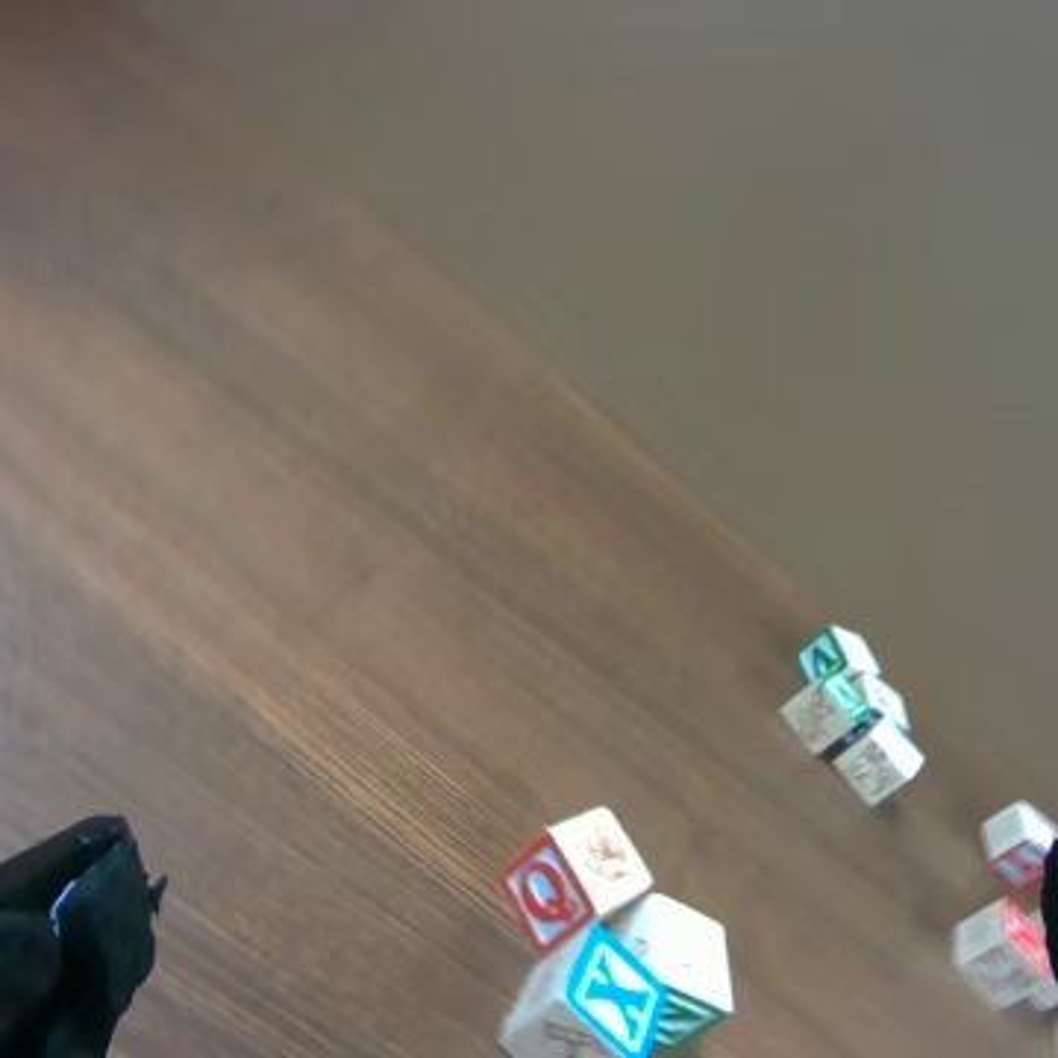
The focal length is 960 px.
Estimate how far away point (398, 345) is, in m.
0.515
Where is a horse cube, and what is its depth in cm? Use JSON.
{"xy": [574, 877], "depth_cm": 28.7}
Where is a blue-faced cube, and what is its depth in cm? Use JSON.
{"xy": [589, 1009], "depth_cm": 25.4}
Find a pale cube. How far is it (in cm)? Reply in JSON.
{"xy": [883, 762], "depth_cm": 48.7}
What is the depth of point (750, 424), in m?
0.610
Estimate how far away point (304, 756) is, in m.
0.289
